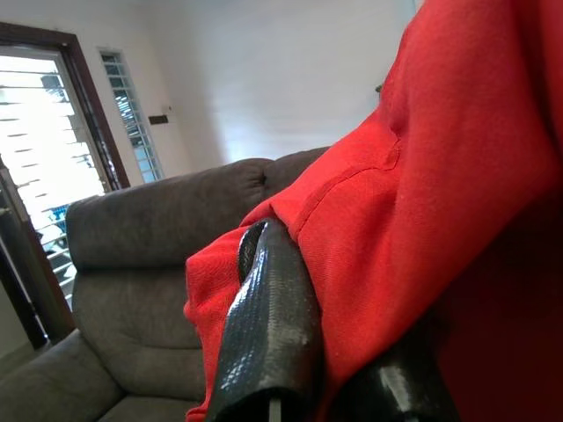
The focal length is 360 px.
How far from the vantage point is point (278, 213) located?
9.3 cm

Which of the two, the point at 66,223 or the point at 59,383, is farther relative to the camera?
the point at 66,223

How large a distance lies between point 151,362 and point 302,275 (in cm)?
92.5

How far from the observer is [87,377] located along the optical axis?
886mm

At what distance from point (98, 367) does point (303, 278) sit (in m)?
1.057

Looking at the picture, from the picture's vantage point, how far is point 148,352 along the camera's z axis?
2.828 feet

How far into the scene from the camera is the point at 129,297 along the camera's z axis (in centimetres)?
90.0

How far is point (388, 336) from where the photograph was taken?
2.16 inches

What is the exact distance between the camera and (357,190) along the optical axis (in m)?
0.069

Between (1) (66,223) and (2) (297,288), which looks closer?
(2) (297,288)

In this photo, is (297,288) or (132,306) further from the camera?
(132,306)

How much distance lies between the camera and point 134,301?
0.893 meters

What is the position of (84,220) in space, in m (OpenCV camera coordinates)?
(-0.536, 0.026, 0.949)

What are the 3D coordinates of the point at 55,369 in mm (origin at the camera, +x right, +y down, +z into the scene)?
(-573, 400, 888)

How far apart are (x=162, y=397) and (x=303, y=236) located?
0.938 m

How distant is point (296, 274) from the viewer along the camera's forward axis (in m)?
0.062

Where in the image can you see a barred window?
(43,176)
